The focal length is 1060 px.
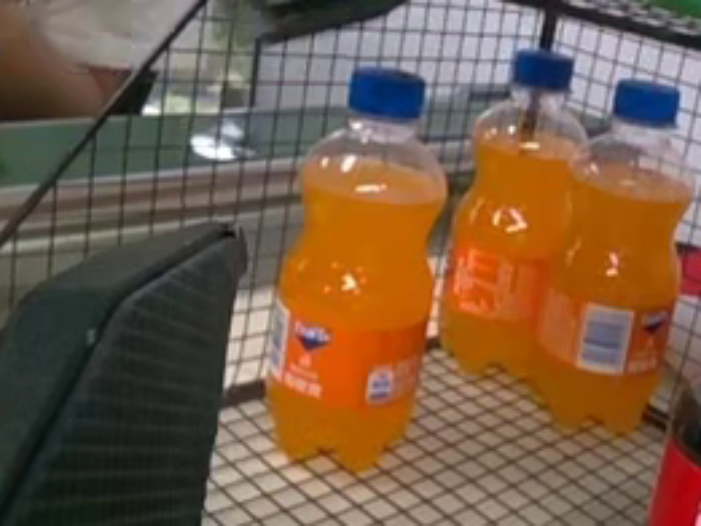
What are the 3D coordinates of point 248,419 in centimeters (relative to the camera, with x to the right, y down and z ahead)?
(-4.2, 6.7, 47.1)

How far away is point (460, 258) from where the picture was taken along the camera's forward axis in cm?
51.9

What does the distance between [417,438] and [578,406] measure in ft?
0.248

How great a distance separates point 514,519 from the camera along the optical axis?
424 mm

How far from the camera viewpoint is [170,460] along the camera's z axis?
8.5cm

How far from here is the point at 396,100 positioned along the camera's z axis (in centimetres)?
39.9

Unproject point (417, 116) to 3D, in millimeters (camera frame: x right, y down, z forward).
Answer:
(27, -57, 406)

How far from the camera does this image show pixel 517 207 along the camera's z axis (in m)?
0.494

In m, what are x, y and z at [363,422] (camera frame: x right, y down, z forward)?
(0.007, 0.063, 0.428)

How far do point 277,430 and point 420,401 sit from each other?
84 mm

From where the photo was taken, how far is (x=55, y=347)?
0.073 m

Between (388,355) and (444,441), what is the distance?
73mm

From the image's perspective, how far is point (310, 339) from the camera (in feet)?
1.370

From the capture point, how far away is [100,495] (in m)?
0.073

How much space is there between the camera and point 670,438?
0.306 metres
